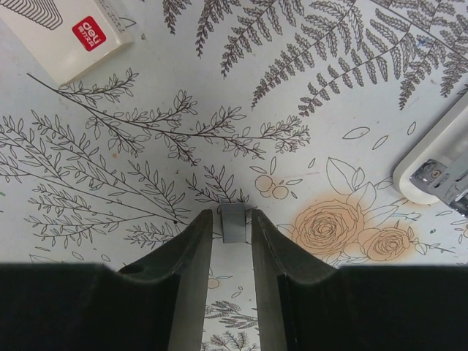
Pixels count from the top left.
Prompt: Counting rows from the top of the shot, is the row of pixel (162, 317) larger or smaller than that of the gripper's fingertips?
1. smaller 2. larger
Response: 2. larger

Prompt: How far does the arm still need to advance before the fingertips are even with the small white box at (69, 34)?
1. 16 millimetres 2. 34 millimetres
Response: 1. 16 millimetres

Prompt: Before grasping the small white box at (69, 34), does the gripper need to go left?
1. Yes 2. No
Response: 1. Yes

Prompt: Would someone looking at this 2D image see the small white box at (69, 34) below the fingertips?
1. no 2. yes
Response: 1. no

